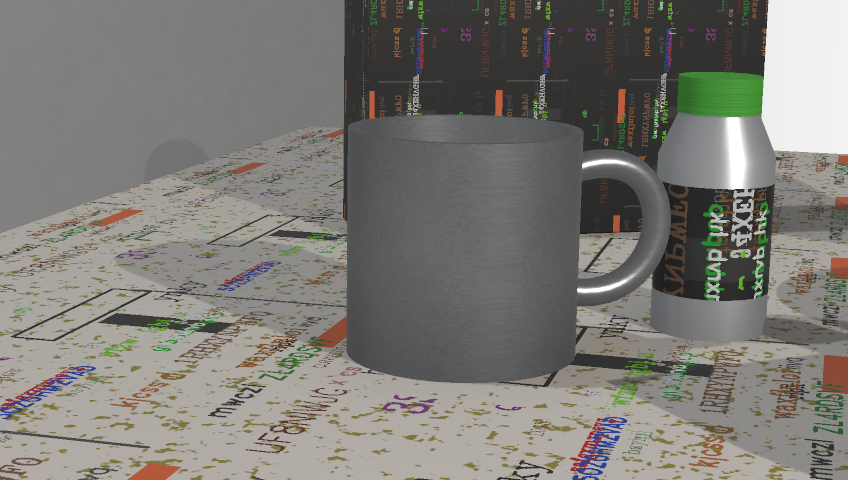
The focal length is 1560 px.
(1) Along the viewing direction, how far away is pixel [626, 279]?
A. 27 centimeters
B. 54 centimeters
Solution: B.
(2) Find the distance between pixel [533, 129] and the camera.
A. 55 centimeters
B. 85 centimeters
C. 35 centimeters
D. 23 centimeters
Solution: A.
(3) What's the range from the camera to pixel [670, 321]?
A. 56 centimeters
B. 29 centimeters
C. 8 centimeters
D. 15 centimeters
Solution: A.
